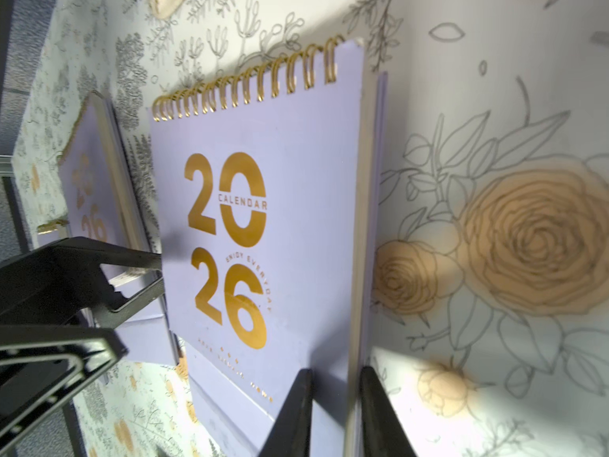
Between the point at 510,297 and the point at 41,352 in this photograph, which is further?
the point at 41,352

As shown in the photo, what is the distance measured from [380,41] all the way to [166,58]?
144 millimetres

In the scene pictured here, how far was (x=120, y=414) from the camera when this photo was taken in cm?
38.3

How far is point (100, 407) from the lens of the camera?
17.81 inches

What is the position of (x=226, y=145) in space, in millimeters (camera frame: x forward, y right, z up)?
(121, -33, 34)

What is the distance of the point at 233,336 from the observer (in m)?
0.14

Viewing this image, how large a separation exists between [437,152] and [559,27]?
37 millimetres

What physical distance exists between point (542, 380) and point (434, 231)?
50 mm

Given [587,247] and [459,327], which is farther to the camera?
[459,327]

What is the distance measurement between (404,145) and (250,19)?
0.299 feet

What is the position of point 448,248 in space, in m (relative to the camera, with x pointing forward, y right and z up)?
(0.081, 0.047, -0.006)

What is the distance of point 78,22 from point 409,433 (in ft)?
1.23

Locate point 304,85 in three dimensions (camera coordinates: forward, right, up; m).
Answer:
(0.087, 0.000, 0.043)

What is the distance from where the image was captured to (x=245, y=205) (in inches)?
4.59

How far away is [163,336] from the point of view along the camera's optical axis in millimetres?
231

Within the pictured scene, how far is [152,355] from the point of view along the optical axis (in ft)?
0.85

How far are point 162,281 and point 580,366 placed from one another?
23.0cm

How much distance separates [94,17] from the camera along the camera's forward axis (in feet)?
0.77

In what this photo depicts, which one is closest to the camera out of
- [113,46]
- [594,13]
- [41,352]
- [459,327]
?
[594,13]

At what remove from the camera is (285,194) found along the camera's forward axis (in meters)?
0.10

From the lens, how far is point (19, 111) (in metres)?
0.47

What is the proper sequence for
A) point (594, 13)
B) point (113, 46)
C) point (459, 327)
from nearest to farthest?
1. point (594, 13)
2. point (459, 327)
3. point (113, 46)

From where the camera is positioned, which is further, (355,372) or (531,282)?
(355,372)
